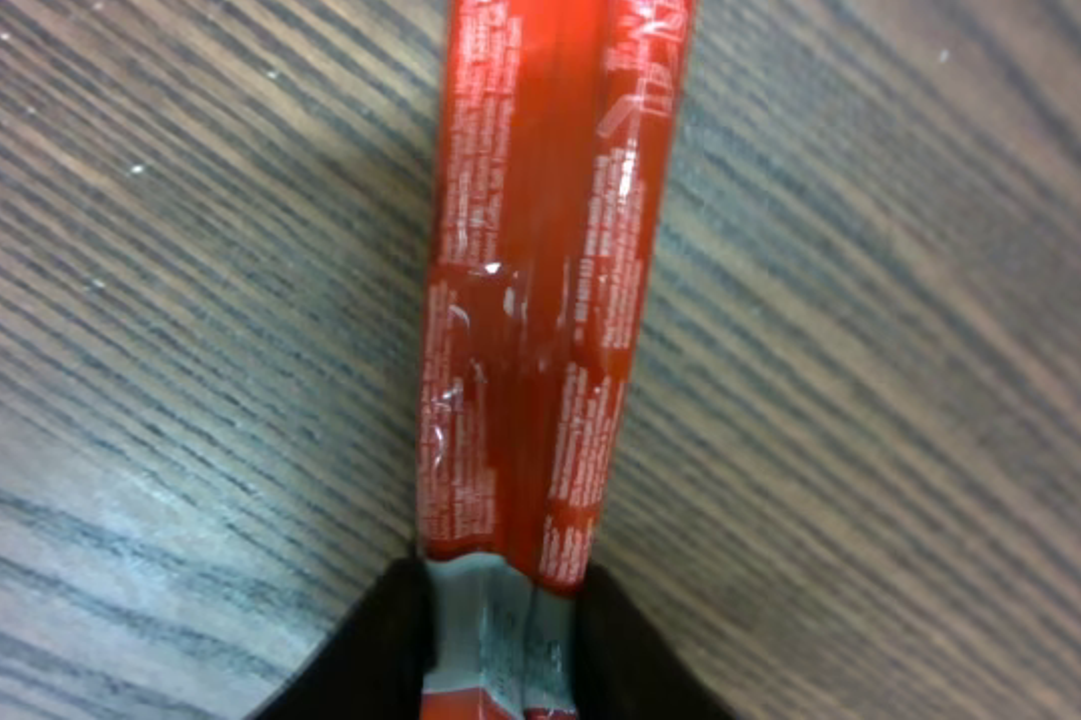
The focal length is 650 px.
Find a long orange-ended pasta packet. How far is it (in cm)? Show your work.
Location: (566, 67)
Edge pixels: (423, 344), (630, 366)
Span in the image = √((630 - 423)² + (366 - 344)²) = 208 px
Physical span ≈ 2.9 cm
Depth = focal length × physical span / span in the image = 650 × 2.9 / 208 = 9.1 cm
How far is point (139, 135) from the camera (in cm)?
8.6
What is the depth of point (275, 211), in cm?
8.8
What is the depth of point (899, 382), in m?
0.097
